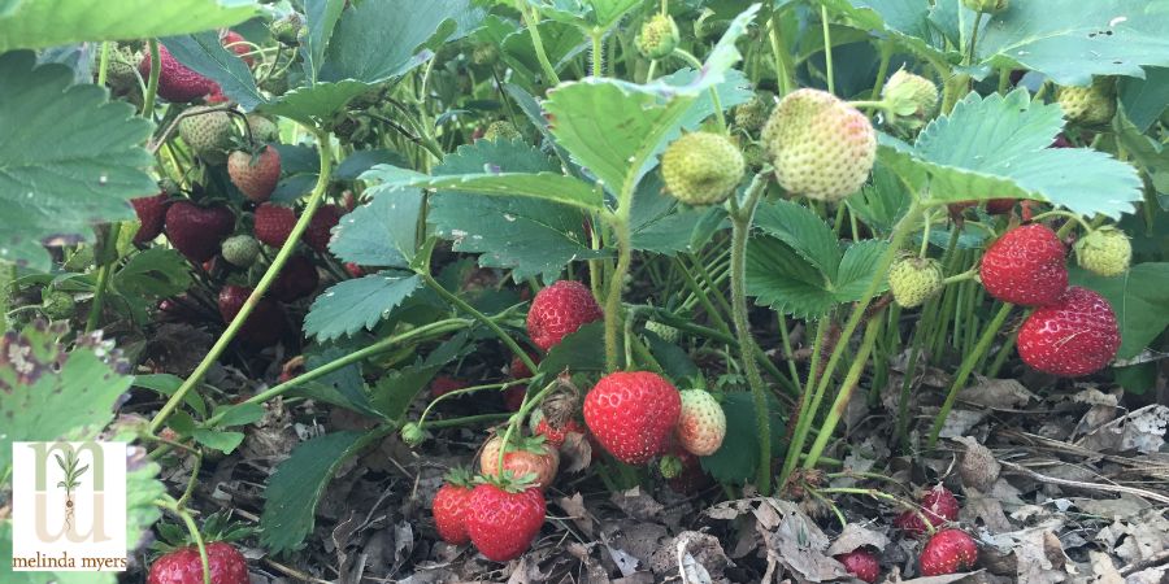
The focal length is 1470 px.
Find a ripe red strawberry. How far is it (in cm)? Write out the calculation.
Pixel: (633, 414)
Opposite edges: (585, 405), (677, 422)
Apparent size = sqrt((677 - 585)^2 + (422 - 405)^2) = 94 px
True size: about 2.9 cm
Distance from the camera = focal length * true size / apparent size = 1470 * 2.9 / 94 = 45.4 cm
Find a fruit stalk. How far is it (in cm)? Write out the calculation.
Pixel: (746, 326)
Opposite edges: (756, 175), (764, 495)
Apparent size = sqrt((764 - 756)^2 + (495 - 175)^2) = 320 px
True size: about 10.2 cm
Distance from the camera = focal length * true size / apparent size = 1470 * 10.2 / 320 = 46.9 cm
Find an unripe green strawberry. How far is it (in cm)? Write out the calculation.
Pixel: (820, 146)
Opposite edges: (778, 105), (861, 184)
Apparent size = sqrt((861 - 778)^2 + (184 - 105)^2) = 115 px
True size: about 3.1 cm
Distance from the camera = focal length * true size / apparent size = 1470 * 3.1 / 115 = 39.6 cm
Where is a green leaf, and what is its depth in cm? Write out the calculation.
Pixel: (1011, 157)
Opposite edges: (881, 136), (1138, 181)
Apparent size = sqrt((1138 - 881)^2 + (181 - 136)^2) = 261 px
True size: about 7.8 cm
Distance from the camera = focal length * true size / apparent size = 1470 * 7.8 / 261 = 43.9 cm
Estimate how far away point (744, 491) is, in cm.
51.8
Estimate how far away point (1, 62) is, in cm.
42.4
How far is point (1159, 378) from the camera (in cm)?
59.9
